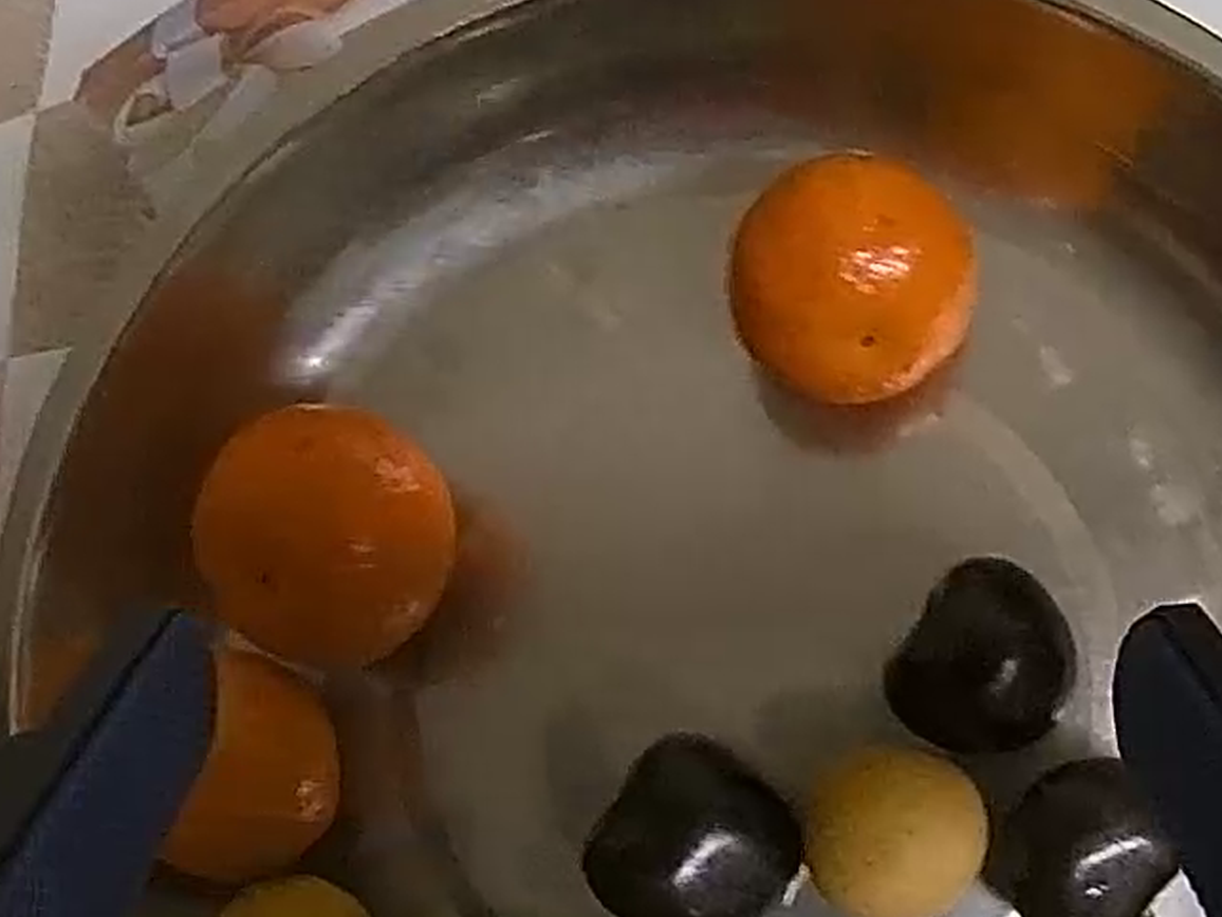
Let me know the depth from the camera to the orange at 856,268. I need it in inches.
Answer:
About 6.2 in.
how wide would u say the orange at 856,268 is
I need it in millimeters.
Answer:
About 36 mm.
